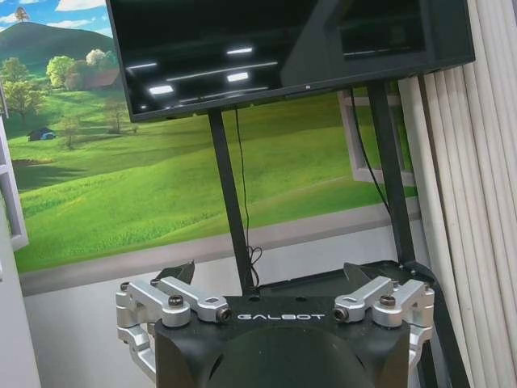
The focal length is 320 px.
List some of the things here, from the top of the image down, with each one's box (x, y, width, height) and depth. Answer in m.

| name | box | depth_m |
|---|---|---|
| black flat-screen television | [107, 0, 367, 121] | 0.830 |
| green landscape wall mural | [0, 0, 380, 272] | 1.101 |
| beige curtain | [400, 0, 117, 388] | 0.968 |
| black metal TV stand | [208, 80, 261, 308] | 0.988 |

